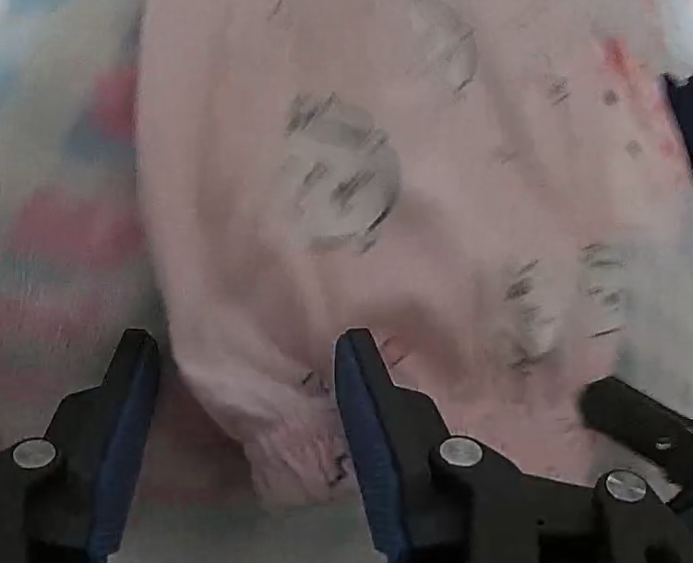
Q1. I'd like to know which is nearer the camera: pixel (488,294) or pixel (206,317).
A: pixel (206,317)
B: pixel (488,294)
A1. A

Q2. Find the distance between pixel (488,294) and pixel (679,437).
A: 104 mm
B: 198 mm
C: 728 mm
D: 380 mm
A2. A

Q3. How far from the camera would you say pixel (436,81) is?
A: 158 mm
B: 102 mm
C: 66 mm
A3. A

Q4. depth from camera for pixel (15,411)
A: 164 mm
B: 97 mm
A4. B

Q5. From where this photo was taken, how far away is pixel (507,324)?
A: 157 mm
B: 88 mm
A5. A

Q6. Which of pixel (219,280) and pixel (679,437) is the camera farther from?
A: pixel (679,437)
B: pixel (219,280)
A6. A

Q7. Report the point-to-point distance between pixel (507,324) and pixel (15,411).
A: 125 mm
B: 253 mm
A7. A

